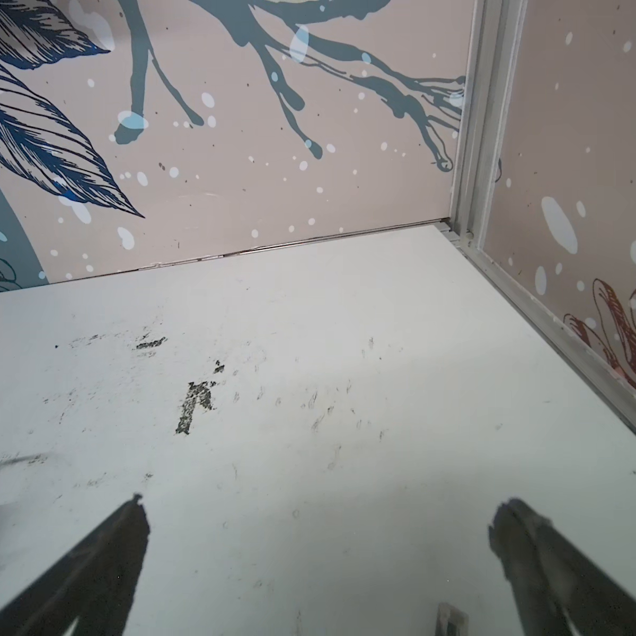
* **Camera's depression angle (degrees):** 38
